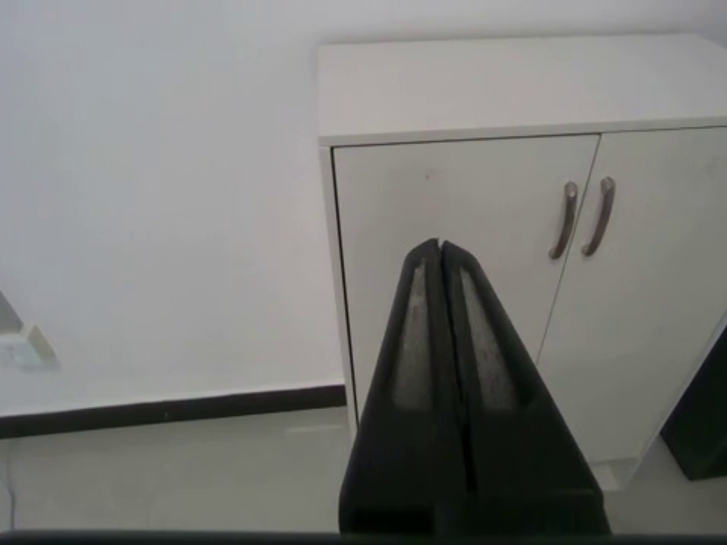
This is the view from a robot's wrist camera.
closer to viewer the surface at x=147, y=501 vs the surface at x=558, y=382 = surface at x=558, y=382
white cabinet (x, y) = x=582, y=91
